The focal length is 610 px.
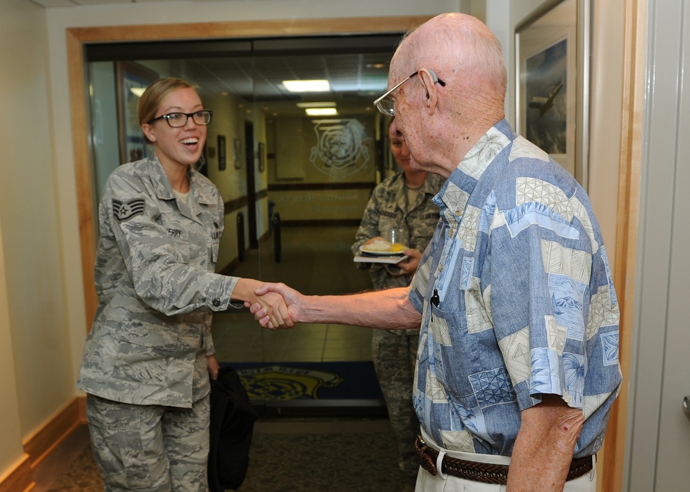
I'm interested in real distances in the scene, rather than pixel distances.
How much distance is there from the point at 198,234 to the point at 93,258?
6.65 ft

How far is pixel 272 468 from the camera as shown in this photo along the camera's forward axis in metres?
3.44

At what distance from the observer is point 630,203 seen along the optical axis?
178cm

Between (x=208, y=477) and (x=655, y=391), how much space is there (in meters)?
1.76

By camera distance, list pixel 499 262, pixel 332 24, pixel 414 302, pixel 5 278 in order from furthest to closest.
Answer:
pixel 332 24, pixel 5 278, pixel 414 302, pixel 499 262

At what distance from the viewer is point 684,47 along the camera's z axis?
167cm

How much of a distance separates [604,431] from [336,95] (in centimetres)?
324

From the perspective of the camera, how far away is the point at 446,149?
1.30 meters

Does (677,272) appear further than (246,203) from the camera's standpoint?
No

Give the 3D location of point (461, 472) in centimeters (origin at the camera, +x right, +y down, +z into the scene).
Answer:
(25, 48, 129)

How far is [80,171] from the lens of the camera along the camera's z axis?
3.93m

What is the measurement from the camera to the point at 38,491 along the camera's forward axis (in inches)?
126

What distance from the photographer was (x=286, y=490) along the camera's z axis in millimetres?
3205

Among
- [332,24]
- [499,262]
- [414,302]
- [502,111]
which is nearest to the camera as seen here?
[499,262]

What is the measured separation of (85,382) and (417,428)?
188 centimetres

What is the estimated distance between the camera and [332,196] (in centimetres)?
428

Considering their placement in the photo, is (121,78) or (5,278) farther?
(121,78)

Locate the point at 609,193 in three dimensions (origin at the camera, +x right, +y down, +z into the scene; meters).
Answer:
(0.84, -0.17, 1.93)

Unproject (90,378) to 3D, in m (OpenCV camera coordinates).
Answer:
(-0.88, 0.46, 2.09)

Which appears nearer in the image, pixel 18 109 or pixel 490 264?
pixel 490 264

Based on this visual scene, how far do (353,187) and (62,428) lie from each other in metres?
2.45

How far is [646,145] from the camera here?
174cm

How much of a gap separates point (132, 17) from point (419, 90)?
316 centimetres
